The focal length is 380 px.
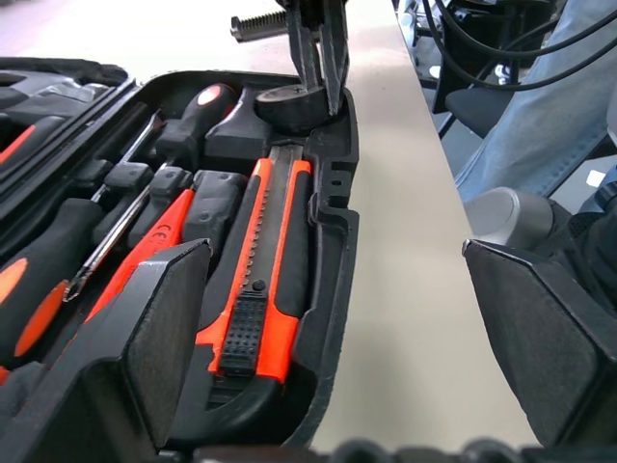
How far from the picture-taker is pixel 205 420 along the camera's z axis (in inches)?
4.30

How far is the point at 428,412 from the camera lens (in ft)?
0.414

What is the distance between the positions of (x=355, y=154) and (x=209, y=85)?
0.446 ft

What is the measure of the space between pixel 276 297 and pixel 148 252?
0.180ft

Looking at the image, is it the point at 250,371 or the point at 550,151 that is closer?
the point at 250,371

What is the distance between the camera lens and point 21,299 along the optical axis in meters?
0.134

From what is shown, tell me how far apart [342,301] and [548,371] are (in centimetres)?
7.2

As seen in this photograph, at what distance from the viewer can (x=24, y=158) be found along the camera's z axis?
181 mm

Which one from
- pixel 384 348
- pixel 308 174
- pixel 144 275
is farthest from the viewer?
pixel 308 174

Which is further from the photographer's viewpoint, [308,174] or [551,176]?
[551,176]

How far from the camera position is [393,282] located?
0.167 m

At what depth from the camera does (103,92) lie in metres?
0.246

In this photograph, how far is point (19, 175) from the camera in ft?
0.562

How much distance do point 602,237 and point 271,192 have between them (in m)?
0.236

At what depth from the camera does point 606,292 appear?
0.811 ft

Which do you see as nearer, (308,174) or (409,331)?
(409,331)

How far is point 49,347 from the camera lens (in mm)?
134

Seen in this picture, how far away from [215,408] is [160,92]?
219 mm

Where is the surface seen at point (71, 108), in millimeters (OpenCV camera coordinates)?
(-145, -76, 231)

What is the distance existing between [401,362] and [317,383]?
0.128ft

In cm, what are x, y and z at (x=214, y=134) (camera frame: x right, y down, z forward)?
(-5.2, -5.5, 21.4)

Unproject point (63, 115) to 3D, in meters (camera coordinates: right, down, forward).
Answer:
(-0.146, -0.070, 0.225)

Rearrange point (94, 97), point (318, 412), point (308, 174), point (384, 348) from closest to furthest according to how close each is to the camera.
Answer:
point (318, 412), point (384, 348), point (308, 174), point (94, 97)
